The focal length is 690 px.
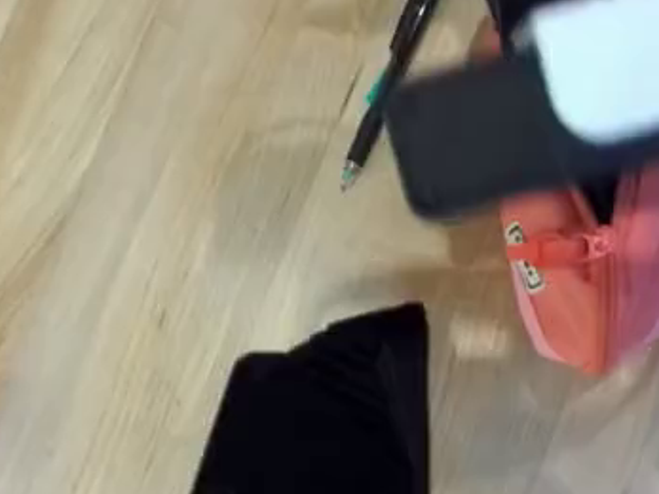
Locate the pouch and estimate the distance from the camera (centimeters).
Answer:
(593, 285), 30.1 centimeters

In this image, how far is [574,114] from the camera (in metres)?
0.12

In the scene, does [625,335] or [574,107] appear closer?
[574,107]

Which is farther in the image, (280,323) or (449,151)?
(280,323)

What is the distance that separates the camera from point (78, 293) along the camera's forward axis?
445 millimetres

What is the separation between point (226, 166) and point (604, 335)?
24.6 cm

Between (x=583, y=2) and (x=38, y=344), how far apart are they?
405mm

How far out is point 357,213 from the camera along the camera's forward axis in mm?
414

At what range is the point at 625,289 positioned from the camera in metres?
0.30

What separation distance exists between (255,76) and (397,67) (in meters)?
0.09

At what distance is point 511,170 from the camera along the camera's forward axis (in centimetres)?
12.9

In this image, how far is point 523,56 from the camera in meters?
0.13

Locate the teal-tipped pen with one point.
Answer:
(390, 84)

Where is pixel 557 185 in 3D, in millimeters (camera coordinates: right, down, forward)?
(44, -12, 128)

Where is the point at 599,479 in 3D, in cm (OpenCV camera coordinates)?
(14.8, 12.8, 36.1)

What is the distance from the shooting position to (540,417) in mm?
373

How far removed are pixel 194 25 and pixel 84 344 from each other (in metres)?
0.21

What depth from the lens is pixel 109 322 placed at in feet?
1.44

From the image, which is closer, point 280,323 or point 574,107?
point 574,107
